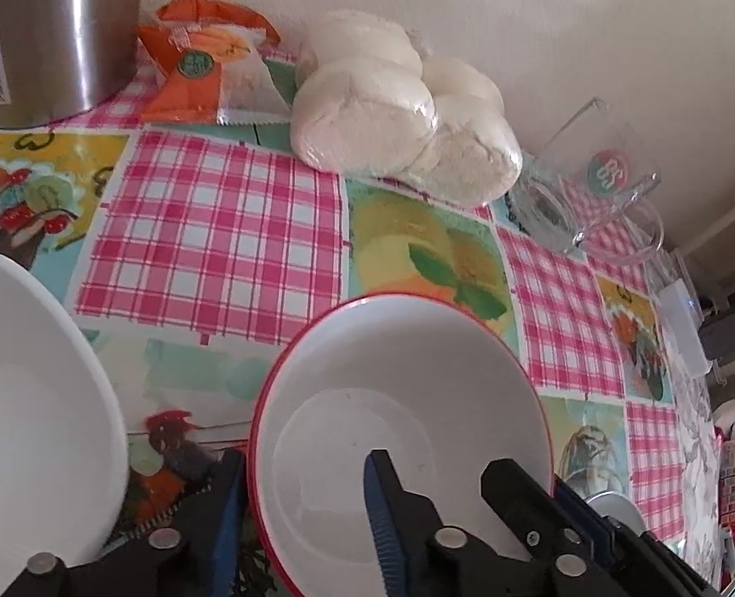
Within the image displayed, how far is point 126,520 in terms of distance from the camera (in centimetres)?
11.8

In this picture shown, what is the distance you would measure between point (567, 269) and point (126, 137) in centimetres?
33.6

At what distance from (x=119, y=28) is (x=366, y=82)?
0.510 feet

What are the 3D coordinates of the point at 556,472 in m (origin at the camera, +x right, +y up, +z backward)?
(0.120, -0.100, -0.217)

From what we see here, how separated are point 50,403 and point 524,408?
0.184 metres

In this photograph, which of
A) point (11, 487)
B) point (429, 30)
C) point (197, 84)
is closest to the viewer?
point (11, 487)

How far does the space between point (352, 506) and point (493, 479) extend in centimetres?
5.7

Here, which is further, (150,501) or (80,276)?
(80,276)

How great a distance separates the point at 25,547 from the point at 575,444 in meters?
0.301

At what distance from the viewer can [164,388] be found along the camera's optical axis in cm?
14.7

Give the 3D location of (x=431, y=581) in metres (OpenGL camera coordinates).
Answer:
(0.014, -0.053, -0.065)

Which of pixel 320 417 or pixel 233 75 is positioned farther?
pixel 233 75

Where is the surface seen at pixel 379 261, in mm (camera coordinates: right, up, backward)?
(7, 20, -223)

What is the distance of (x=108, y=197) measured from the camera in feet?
0.574

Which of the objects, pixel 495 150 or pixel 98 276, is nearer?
pixel 98 276

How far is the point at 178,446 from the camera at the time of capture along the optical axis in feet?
0.459

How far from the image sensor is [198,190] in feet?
0.643

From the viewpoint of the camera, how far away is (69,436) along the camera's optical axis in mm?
119

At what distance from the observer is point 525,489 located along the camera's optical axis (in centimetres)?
12.3

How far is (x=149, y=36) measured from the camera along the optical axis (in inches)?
7.89

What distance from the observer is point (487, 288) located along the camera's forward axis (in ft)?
0.829

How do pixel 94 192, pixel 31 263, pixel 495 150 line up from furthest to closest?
pixel 495 150, pixel 94 192, pixel 31 263

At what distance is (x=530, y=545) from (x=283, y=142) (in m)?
0.244
